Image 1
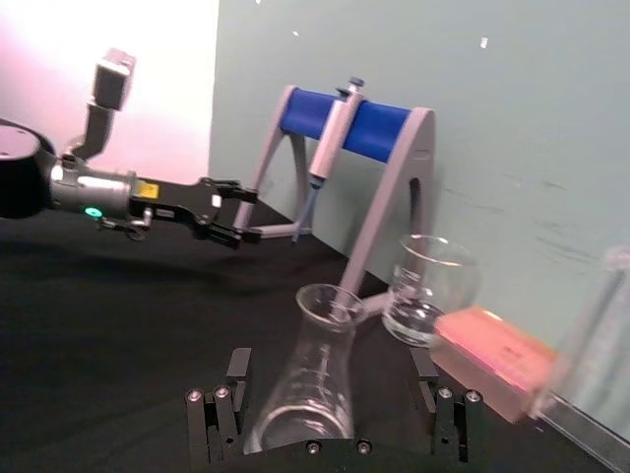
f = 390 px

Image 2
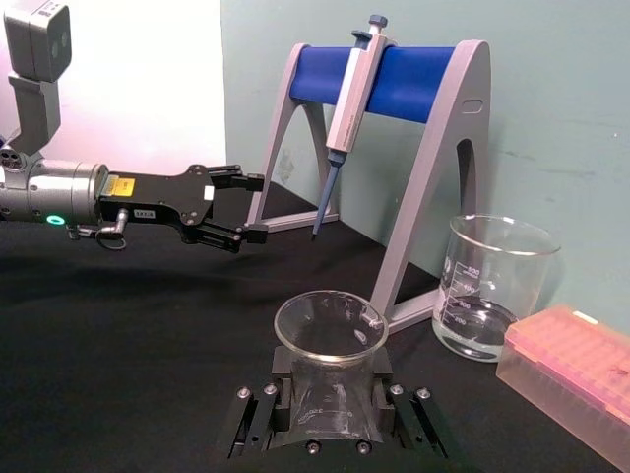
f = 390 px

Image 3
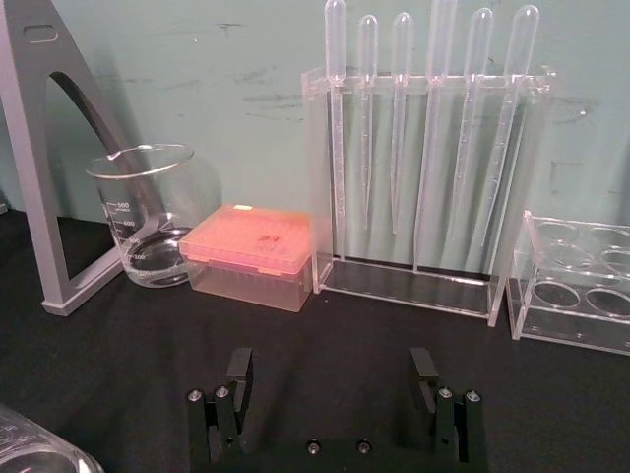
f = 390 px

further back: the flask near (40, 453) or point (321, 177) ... point (321, 177)
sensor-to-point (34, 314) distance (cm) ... 35.0
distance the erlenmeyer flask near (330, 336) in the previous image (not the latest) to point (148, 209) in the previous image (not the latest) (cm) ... 24.8
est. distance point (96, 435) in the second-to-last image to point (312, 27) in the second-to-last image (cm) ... 64.6
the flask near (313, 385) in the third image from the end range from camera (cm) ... 25.6
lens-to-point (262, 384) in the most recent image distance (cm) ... 27.2
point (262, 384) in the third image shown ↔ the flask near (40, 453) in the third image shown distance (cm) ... 12.8
